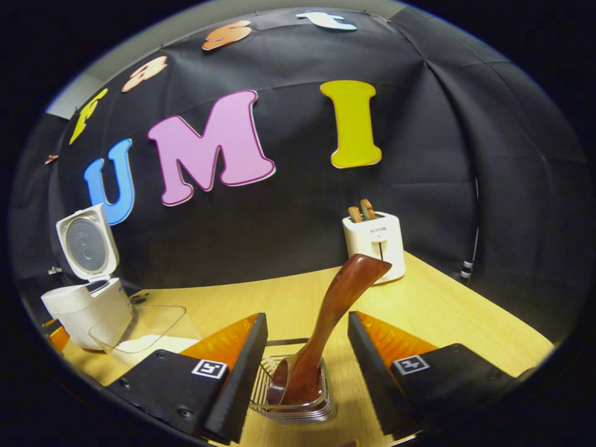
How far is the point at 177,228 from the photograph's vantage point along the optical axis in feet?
1.745

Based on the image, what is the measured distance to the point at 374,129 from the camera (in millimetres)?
472

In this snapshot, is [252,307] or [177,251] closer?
[252,307]

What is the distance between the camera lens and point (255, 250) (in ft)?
1.888

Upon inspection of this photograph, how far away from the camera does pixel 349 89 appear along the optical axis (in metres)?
0.434

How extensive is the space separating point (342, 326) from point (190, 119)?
68.0cm

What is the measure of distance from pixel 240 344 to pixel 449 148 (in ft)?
2.362

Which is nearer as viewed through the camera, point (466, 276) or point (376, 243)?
point (376, 243)

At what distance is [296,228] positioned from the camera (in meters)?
0.559

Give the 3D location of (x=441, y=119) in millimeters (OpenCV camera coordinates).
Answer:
(461, -389, 434)

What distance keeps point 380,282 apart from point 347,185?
11.75 inches

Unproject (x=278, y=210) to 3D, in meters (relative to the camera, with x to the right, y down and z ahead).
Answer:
(-0.053, -0.041, 0.538)

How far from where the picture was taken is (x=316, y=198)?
533 mm

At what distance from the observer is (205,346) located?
3.30 inches

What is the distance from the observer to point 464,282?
1.692 feet

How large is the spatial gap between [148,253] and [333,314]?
0.706 meters
